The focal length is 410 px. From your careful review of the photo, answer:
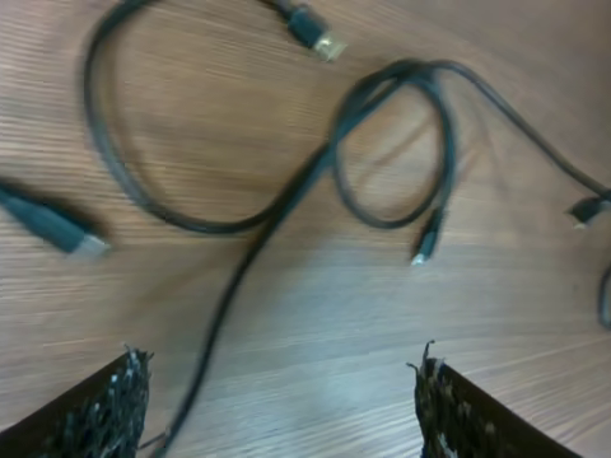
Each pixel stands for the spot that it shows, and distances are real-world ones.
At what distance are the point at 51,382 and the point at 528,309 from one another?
1.380ft

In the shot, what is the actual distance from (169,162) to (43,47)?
0.068m

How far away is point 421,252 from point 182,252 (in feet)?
0.598

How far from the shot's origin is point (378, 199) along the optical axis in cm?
28.2

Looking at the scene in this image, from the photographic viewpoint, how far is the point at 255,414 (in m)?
0.250

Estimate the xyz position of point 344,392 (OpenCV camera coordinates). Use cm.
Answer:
(2.7, 11.5, 29.1)

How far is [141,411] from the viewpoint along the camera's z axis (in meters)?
0.090

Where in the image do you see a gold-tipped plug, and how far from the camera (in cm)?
(321, 45), 23.6 cm

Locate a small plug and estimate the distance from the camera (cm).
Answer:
(423, 248), 31.2 cm

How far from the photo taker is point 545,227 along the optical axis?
16.46 inches

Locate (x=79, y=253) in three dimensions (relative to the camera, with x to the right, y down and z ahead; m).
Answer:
(-0.102, 0.011, 0.181)

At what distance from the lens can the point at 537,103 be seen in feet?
1.234

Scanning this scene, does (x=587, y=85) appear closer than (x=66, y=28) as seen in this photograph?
No

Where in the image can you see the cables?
(261,228)

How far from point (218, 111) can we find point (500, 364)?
36.7cm

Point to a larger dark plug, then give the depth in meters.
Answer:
(59, 232), 0.172 meters

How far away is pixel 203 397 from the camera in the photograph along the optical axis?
227mm

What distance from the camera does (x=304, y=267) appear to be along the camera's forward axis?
25.4 cm

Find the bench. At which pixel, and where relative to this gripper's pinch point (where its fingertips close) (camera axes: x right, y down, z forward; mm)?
[542,369], offset (269, 123, 372)

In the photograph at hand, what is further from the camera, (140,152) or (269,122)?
(269,122)

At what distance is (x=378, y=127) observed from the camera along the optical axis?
272mm

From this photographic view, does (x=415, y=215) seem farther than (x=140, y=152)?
Yes
